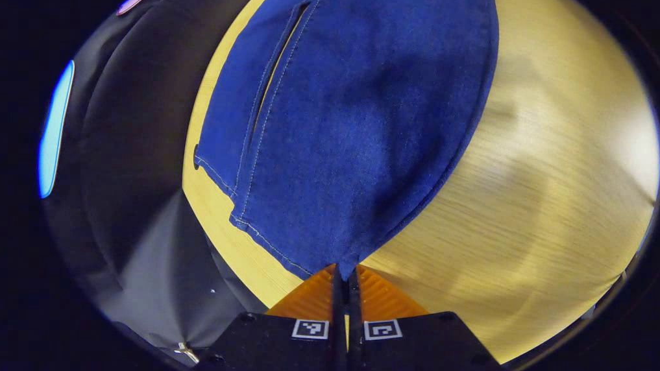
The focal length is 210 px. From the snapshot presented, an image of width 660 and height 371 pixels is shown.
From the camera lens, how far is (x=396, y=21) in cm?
9.0

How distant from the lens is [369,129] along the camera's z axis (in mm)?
116

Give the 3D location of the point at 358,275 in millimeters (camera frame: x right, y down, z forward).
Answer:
(17, 64, 119)

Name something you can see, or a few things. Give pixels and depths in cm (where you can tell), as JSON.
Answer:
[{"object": "stitched hem", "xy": [259, 240], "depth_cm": 20.1}, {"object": "wooden table", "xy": [551, 182]}]

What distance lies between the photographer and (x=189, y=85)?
313mm

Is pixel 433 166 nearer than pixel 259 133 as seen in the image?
Yes

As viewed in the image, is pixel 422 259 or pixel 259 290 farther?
pixel 259 290

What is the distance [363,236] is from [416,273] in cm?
4.4

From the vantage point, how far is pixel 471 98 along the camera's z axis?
0.079m

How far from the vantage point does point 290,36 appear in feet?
0.489

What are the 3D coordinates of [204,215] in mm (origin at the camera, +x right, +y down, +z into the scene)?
(-230, 65, 327)

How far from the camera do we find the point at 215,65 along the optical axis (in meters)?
0.293

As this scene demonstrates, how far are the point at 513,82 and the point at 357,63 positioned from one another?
0.099 meters

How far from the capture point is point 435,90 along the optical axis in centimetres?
9.0

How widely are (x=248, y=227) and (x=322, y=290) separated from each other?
138 mm

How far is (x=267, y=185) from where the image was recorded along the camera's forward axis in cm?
17.9

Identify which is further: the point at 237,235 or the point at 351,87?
the point at 237,235

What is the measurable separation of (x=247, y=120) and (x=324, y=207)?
13.4 centimetres
